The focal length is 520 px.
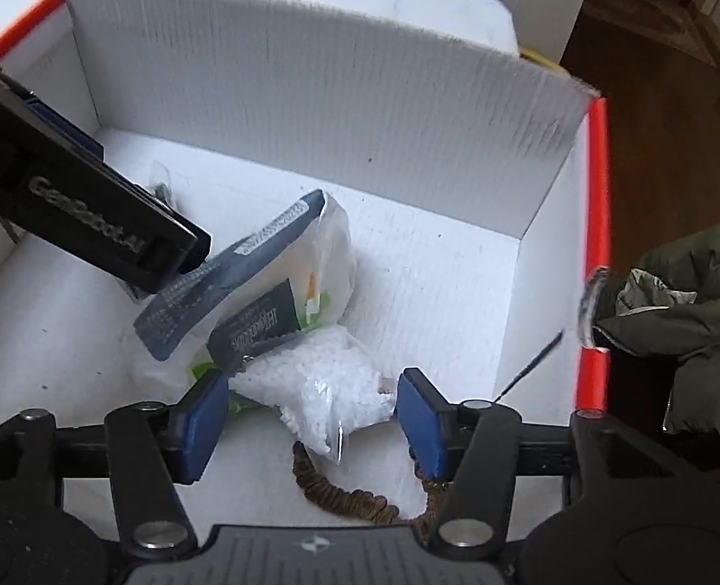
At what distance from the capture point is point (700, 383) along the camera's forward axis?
0.481 meters

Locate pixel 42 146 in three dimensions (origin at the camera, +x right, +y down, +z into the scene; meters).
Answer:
(-0.062, -0.028, 0.086)

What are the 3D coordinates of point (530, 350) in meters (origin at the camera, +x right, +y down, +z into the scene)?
(0.069, 0.024, 0.202)

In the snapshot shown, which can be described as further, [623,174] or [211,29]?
[623,174]

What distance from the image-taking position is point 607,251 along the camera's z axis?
0.155m

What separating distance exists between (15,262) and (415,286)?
0.220 meters

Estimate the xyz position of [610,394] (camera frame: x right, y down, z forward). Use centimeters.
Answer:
(30.7, 12.7, 57.7)

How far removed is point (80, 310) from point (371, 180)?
0.170 metres

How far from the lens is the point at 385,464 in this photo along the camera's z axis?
213mm

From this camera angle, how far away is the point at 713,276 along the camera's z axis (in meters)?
0.491

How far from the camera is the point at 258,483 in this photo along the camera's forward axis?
0.680ft

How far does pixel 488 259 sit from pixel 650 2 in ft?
9.022

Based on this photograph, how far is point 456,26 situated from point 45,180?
0.395 meters

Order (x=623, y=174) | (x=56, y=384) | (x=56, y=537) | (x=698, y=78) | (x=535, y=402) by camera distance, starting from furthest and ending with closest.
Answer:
1. (x=698, y=78)
2. (x=623, y=174)
3. (x=56, y=384)
4. (x=535, y=402)
5. (x=56, y=537)

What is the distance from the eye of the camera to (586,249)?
6.46 inches

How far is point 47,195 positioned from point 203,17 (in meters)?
0.169

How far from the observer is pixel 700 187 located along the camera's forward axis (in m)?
1.448

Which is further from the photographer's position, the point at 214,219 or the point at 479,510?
the point at 214,219

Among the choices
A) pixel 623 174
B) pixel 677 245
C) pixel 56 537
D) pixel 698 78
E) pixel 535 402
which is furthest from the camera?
pixel 698 78

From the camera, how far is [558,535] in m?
0.057

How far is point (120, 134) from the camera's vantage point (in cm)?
29.5

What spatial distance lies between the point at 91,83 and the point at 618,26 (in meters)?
2.357
